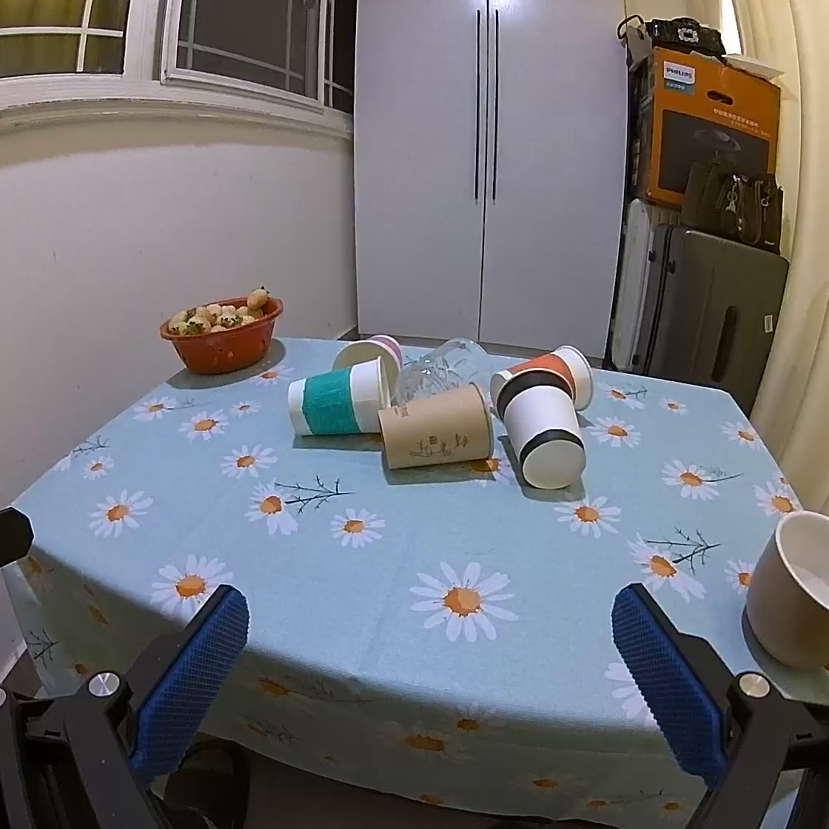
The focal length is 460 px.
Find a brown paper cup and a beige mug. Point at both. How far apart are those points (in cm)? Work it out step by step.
Brown paper cup: pixel (446, 426), depth ≈ 36.5 cm
Beige mug: pixel (800, 596), depth ≈ 18.3 cm
Offset across the image ≈ 22.0 cm
Depth offset = 36.5 − 18.3 = 18.2 cm
Total distance = √(offset across the image² + depth offset²) = √(22.0² + 18.2²) = 28.6 cm
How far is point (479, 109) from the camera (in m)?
1.235
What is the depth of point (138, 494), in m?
0.360
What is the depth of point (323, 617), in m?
0.264
